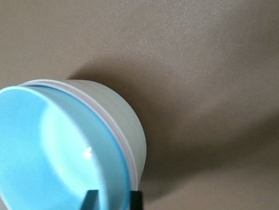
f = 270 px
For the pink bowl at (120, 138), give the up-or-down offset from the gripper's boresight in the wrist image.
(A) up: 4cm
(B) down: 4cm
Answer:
(A)
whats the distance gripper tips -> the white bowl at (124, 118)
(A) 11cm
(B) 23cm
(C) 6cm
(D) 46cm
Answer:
(C)
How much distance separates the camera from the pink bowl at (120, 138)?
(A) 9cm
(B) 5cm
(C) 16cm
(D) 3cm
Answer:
(C)
